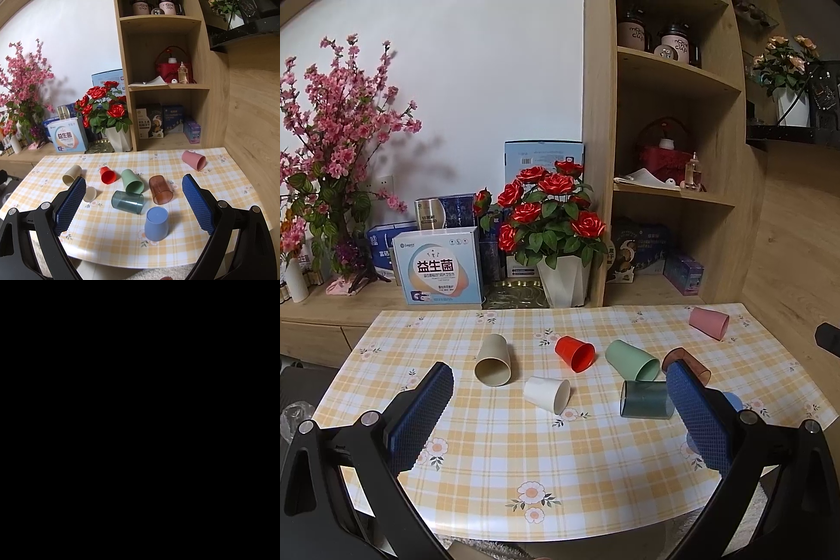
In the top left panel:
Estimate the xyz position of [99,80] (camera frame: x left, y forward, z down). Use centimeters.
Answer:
(29.0, 85.8, -42.7)

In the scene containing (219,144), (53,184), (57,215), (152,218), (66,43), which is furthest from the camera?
(66,43)

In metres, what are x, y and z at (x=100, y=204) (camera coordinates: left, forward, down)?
(0.146, 0.440, 0.243)

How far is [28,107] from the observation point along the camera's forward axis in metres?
0.87

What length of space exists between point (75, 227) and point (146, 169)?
0.40 m

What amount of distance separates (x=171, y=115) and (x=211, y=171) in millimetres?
522

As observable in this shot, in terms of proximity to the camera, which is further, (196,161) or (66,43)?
(66,43)

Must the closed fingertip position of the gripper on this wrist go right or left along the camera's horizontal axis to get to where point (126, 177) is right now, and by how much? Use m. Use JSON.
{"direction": "left", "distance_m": 0.043}

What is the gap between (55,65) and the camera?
2.834 feet

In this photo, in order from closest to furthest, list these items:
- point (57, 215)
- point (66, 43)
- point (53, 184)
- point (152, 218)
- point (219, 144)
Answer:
point (57, 215) < point (152, 218) < point (53, 184) < point (219, 144) < point (66, 43)

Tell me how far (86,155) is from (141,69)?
691 millimetres

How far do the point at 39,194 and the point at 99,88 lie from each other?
2.060ft

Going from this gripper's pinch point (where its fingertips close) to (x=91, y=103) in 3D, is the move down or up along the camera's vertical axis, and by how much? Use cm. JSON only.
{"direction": "up", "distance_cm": 21.7}

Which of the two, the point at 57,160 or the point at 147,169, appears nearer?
the point at 147,169

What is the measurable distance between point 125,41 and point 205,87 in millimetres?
498

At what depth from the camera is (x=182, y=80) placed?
666 millimetres

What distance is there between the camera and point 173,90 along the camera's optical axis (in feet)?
3.03

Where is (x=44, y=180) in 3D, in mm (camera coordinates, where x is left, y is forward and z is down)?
(519, 560, 222)

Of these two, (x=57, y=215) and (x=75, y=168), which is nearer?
(x=57, y=215)

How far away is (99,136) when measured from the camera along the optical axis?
101.8 cm

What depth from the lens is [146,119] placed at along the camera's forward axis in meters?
0.89

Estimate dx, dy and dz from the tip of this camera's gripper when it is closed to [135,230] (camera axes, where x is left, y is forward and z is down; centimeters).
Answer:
(0.4, 21.2, 23.7)

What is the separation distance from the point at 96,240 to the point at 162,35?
1.18 metres

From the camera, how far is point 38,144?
1.03 meters

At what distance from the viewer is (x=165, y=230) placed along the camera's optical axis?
0.29 metres

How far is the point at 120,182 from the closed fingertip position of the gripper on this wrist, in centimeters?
44.9

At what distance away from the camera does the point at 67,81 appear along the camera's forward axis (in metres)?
0.93
